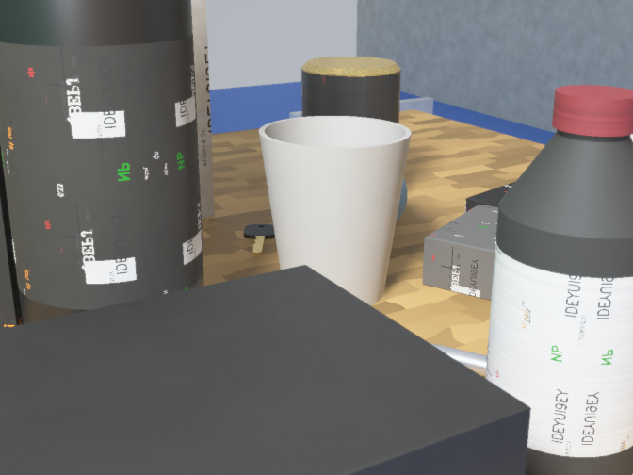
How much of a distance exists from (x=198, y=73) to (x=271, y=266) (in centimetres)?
15.2

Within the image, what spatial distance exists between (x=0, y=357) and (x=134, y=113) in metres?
0.13

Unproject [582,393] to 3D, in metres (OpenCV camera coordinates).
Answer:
(0.097, 0.057, 0.307)

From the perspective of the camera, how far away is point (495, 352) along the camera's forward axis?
32.9 cm

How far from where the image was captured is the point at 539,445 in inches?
12.57

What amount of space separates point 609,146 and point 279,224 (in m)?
0.22

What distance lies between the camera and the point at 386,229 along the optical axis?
468mm

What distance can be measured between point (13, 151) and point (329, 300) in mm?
158

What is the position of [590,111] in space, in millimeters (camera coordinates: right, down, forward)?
(95, -43, 291)

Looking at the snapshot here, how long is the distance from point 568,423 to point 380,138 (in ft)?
0.77

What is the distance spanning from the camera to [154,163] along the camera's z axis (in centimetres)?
37.2

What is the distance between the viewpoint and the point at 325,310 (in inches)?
11.96

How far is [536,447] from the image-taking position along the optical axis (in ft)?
1.05

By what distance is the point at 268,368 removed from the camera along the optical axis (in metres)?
0.26

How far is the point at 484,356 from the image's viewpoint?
403 mm

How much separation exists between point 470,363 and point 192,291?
0.495ft

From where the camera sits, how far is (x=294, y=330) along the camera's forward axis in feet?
0.95

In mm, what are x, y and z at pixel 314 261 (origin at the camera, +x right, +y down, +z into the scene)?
(-1, 13, 463)
